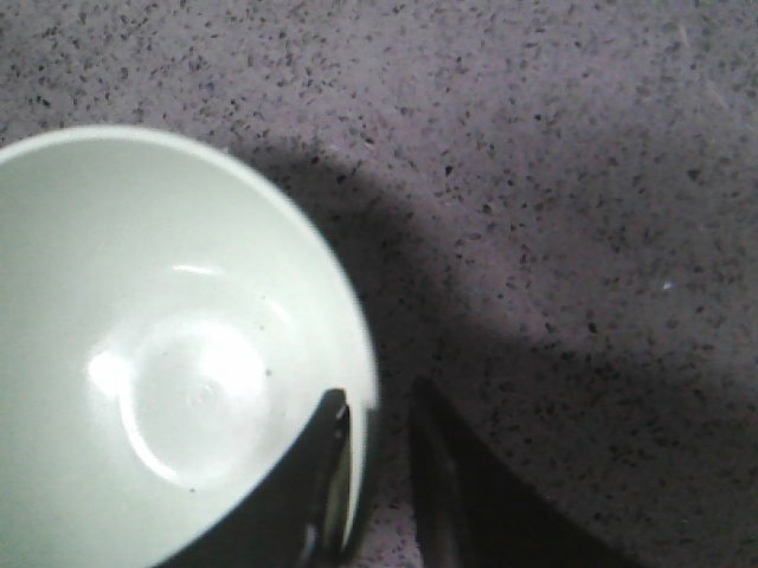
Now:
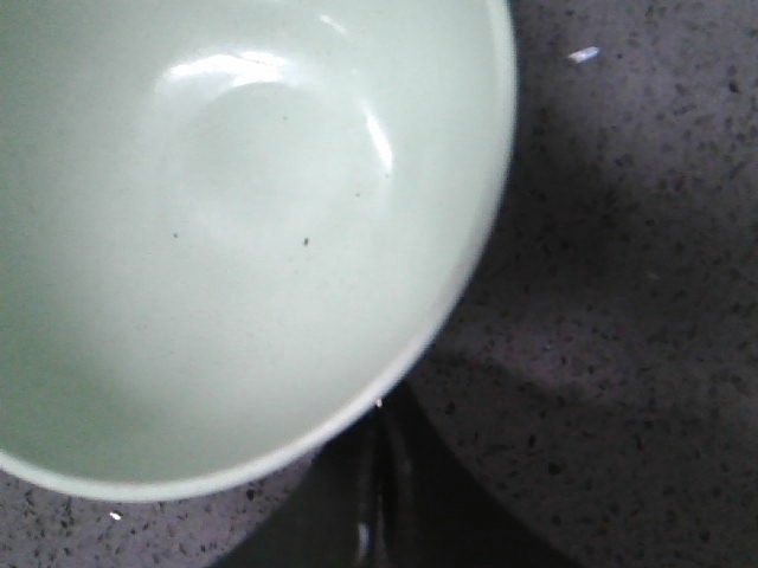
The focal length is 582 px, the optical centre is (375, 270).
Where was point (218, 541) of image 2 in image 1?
out of view
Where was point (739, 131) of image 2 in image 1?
[595, 369]
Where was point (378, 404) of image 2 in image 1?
on the gripper
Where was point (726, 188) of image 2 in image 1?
[585, 417]
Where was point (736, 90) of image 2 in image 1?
[591, 333]
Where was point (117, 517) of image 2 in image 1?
out of view
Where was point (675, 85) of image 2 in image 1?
[543, 327]
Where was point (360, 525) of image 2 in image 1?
on the gripper
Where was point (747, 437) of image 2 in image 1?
out of view
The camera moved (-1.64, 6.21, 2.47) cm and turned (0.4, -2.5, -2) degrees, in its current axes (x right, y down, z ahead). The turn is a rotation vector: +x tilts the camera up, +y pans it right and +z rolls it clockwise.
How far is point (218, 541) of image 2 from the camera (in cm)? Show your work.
In image 1: out of view, so can't triangulate
Depth by eye ~ 15.0 cm
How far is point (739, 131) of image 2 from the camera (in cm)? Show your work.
In image 1: (595, 369)
Lens distortion: small
Corrected for the turn = (595, 369) rotated by (-0.4, 2.5, 2) degrees = (621, 383)
Disparity in y = 383 - 131 = 252 px
Pixels from centre = 383 - 270 = 113 px
Depth = (focal length * move down - pixels from centre * move ahead) / disparity = (582 * 6.21 - 113 * 2.47) / 252 = (3614.22 - 279.11) / 252 = 3335.11 / 252 = 13.2 cm
